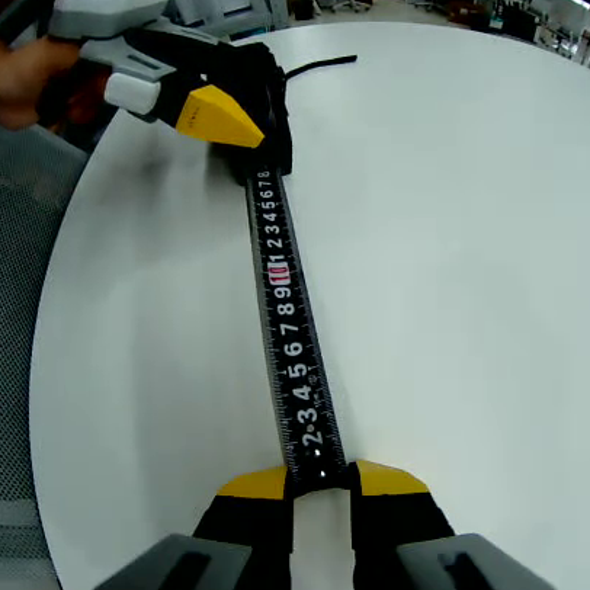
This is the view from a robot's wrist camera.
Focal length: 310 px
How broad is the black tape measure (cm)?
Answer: About 2.1 cm
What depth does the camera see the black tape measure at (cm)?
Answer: About 11.0 cm
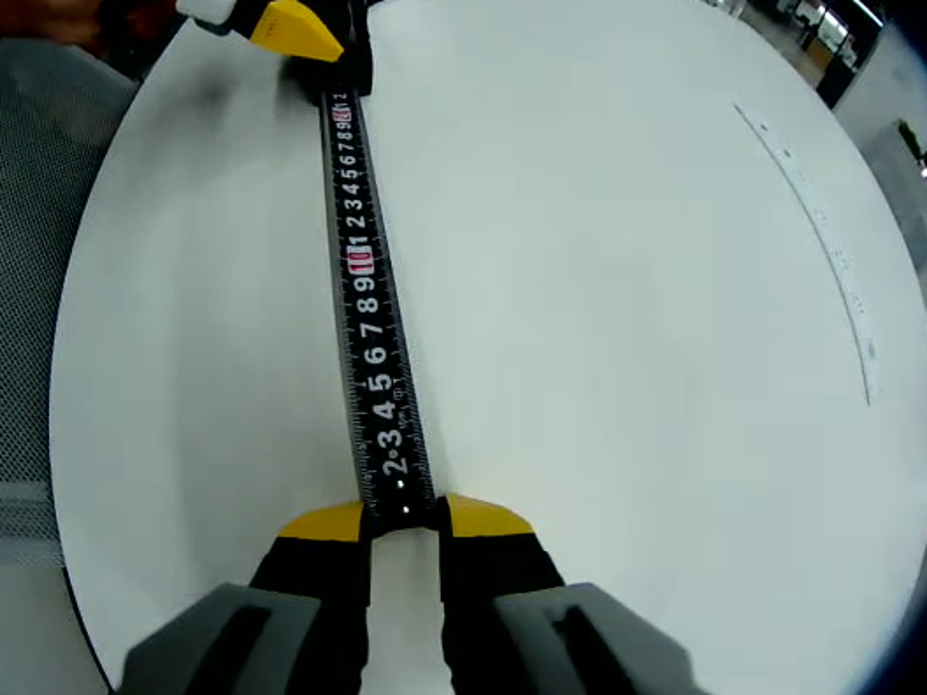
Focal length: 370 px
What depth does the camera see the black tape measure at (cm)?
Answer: About 11.6 cm
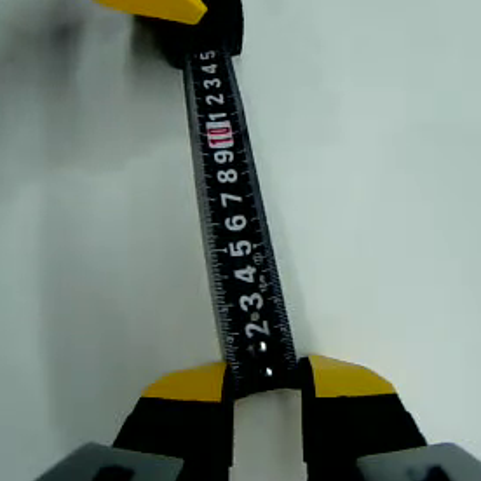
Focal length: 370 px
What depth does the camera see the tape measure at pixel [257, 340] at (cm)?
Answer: About 11.1 cm
